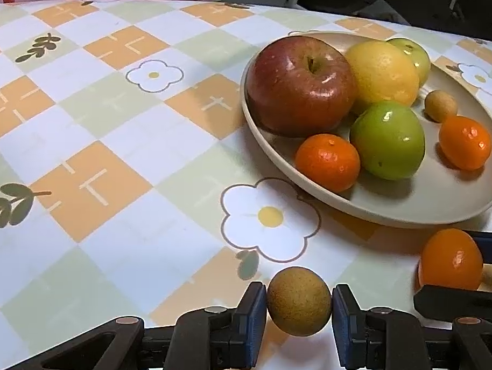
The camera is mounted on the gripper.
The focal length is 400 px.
**Question:** For the beige plate at pixel 440,194 to reach the green apple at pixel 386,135, which vertical direction in the image does it need to move?
**Answer:** up

**Question:** Which horizontal direction in the frame leads the beige plate at pixel 440,194 to the partly hidden orange fruit at pixel 327,160?
**Answer:** left

**Question:** The partly hidden orange fruit at pixel 327,160 needs to end up where the green apple at pixel 386,135 is; how far left/right, up/down and forward/back should it go by the camera's axes? Give it in mm. Use signs: + is right and up and forward.
**Answer:** [+35, +15, +5]

